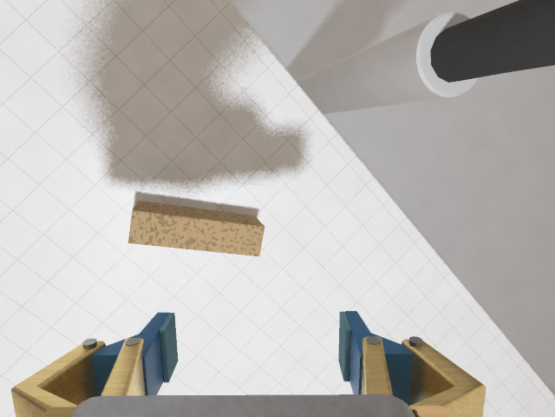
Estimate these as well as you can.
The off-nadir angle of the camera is 18°.
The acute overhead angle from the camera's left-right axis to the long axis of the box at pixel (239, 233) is 11°.
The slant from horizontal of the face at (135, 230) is 0°.
